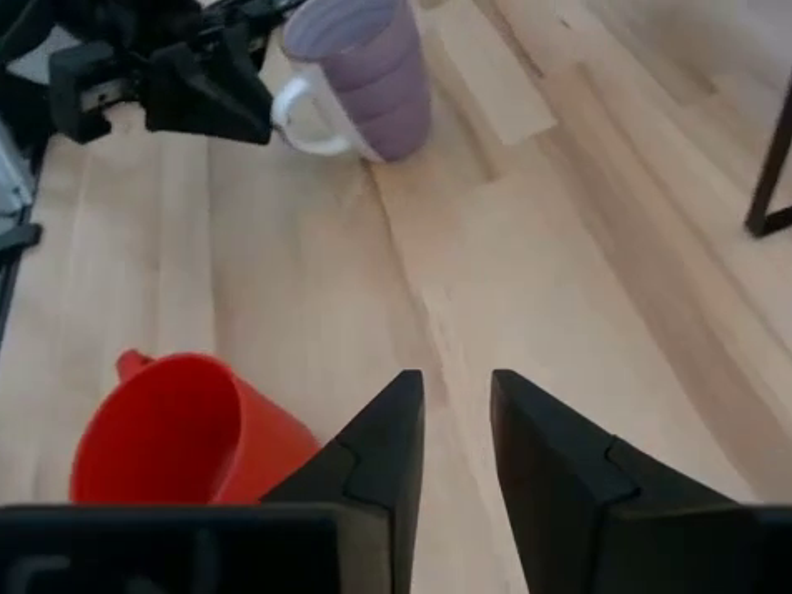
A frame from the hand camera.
To point right at the handle at (297, 89), the image-frame shift for the gripper is up.
Laterally, the red cup lies away from the gripper tips by 12.7 cm to the left.
With respect to the gripper tips, the lateral displacement of the handle at (297, 89) is 8.6 cm to the left.
